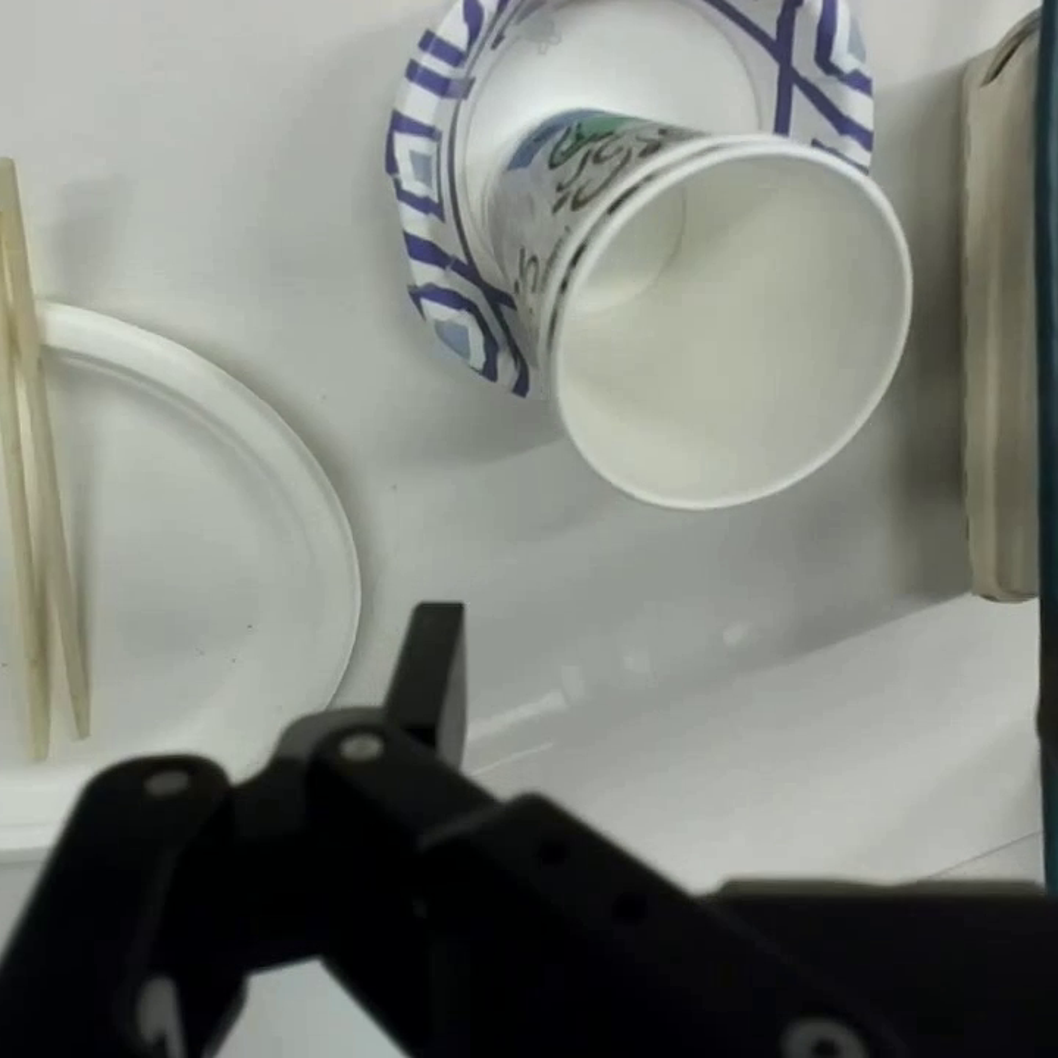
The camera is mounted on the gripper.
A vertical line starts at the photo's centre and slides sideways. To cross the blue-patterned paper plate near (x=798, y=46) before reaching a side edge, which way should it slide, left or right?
Right.
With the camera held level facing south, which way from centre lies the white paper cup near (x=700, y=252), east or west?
West.
